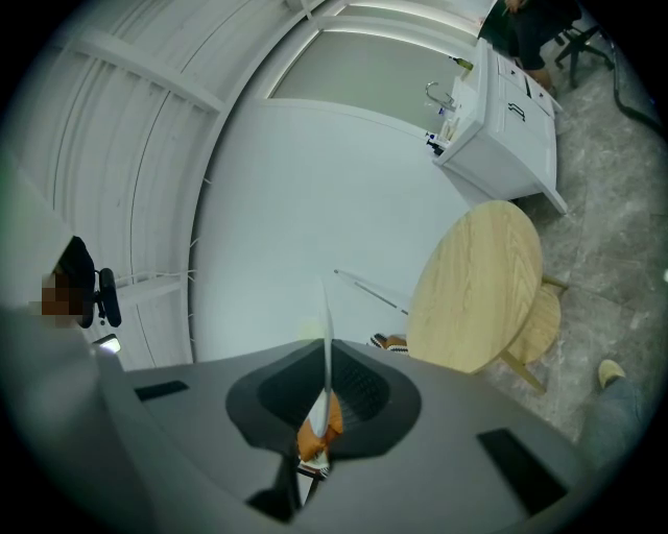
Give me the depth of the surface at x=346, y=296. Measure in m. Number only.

1.167

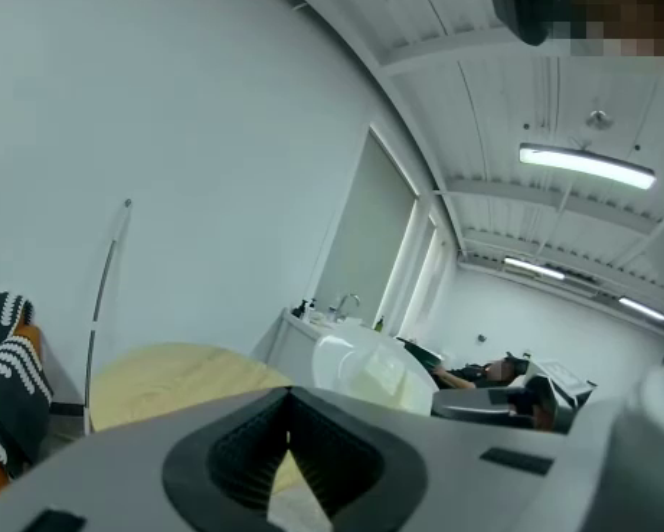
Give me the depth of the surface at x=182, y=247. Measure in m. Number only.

0.830

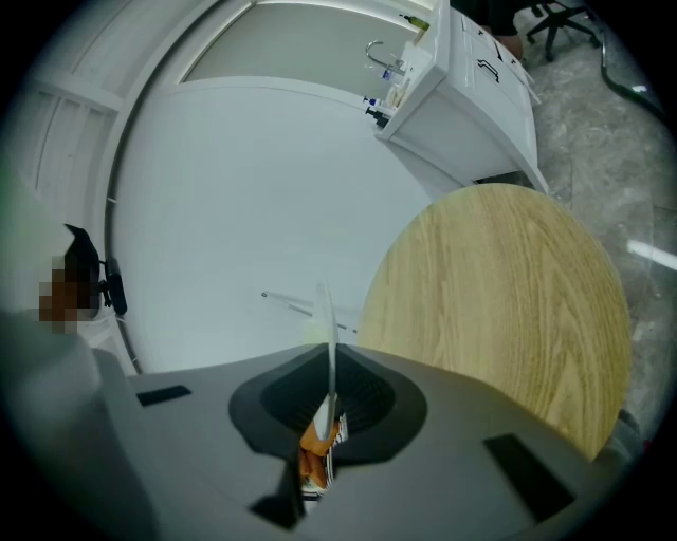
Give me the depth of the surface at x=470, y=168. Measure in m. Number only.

0.607

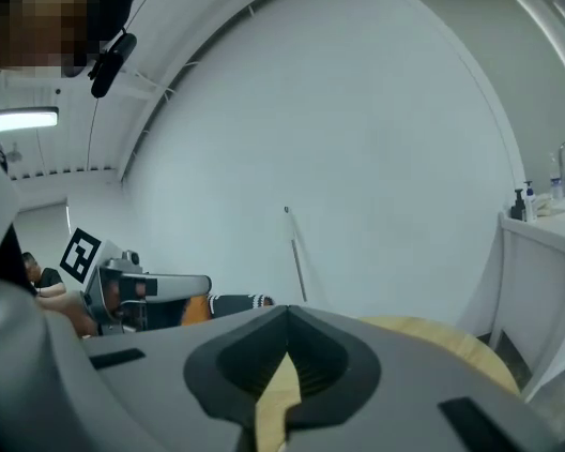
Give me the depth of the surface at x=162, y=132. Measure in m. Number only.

1.372

